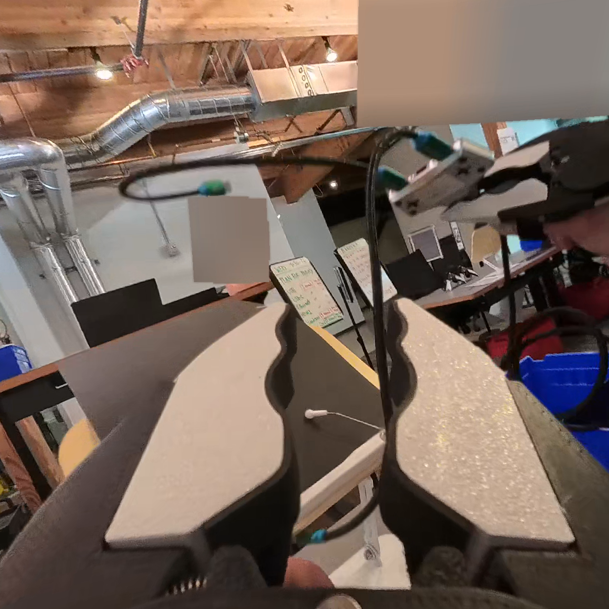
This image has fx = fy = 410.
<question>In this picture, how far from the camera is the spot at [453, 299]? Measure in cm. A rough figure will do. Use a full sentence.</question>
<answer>Looking through the camera, the spot at [453, 299] is about 243 cm away.</answer>
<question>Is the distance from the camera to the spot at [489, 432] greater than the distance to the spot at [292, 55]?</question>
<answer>no</answer>
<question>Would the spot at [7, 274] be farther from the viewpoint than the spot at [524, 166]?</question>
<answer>yes</answer>
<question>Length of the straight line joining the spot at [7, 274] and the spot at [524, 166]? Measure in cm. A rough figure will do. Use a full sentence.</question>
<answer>In the real scene, the spot at [7, 274] and the spot at [524, 166] are separated by 405 cm, point to point.</answer>
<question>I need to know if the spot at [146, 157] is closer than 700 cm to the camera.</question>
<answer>yes</answer>
